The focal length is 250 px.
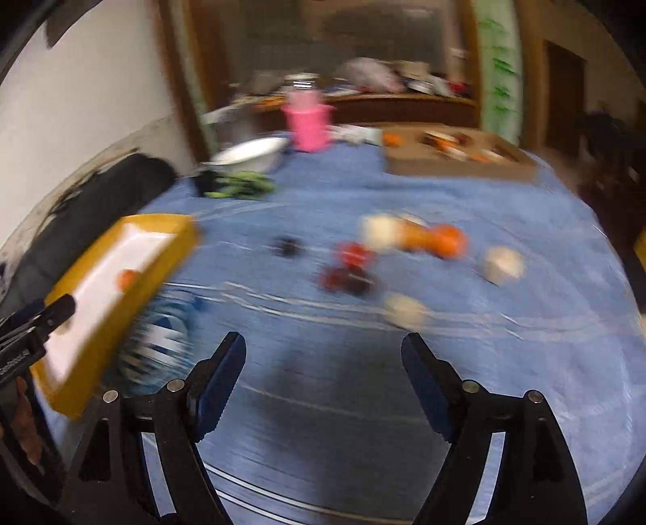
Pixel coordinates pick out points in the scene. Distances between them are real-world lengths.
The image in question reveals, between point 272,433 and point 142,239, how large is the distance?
400 mm

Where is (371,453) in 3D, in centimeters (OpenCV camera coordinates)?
(3.1, 11.1, 11.8)

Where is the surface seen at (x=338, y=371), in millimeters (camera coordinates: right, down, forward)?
(13, 72, 165)

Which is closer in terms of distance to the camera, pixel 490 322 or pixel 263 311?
pixel 490 322

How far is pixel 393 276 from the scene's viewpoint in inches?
8.69

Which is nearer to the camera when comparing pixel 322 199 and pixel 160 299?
pixel 160 299

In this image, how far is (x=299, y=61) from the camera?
0.84 metres

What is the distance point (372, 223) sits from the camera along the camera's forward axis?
230mm

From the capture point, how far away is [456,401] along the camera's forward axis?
0.06 m

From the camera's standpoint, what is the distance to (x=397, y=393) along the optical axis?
144 millimetres

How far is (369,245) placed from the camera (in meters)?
0.24

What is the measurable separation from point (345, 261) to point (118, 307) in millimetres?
242

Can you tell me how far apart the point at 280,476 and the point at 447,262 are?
228mm

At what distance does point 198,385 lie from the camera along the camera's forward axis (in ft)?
0.23

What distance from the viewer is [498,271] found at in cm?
17.6

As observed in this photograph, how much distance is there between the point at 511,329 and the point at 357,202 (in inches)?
9.37

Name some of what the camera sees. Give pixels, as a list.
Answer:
- counter (404, 384)

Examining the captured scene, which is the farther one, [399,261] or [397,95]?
[397,95]
